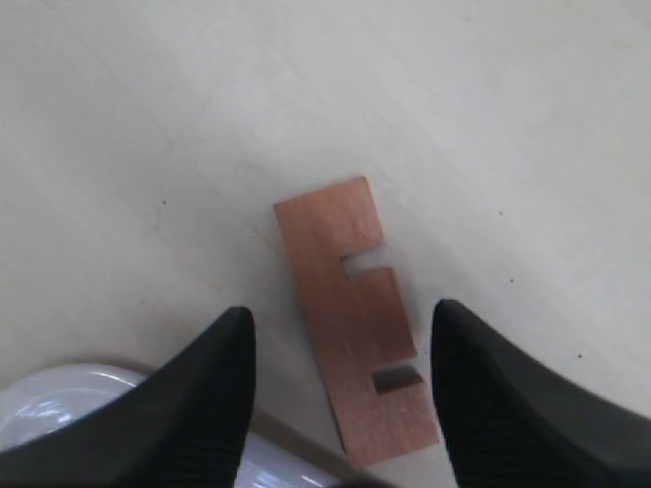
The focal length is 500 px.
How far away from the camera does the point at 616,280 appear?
14.4 centimetres

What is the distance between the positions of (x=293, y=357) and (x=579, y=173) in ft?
0.310

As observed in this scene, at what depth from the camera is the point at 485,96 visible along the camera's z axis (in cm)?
13.8

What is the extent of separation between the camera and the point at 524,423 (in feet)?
0.225

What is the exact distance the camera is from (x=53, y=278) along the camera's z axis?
132mm

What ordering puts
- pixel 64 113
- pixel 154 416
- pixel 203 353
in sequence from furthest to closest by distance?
pixel 64 113
pixel 203 353
pixel 154 416

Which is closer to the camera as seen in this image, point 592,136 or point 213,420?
point 213,420

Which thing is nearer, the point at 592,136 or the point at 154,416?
the point at 154,416

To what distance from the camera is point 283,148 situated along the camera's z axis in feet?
0.441

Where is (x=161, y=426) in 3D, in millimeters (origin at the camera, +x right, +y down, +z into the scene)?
(-22, 27, 67)

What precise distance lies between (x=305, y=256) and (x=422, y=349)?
0.043m

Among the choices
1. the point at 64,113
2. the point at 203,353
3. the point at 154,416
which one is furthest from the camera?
the point at 64,113

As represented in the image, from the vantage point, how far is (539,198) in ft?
0.462

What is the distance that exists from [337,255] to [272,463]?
6.0cm

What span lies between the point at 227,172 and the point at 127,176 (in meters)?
0.026

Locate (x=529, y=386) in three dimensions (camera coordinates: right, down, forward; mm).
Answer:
(32, 25, 78)

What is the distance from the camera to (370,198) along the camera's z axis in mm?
135

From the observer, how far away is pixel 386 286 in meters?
0.135

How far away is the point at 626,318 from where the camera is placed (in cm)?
14.5

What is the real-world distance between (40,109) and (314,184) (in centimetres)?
7.3

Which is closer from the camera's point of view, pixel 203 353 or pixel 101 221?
pixel 203 353

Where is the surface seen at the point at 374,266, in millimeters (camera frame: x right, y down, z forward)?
(14, 12, 138)

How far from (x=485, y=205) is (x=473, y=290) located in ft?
0.078
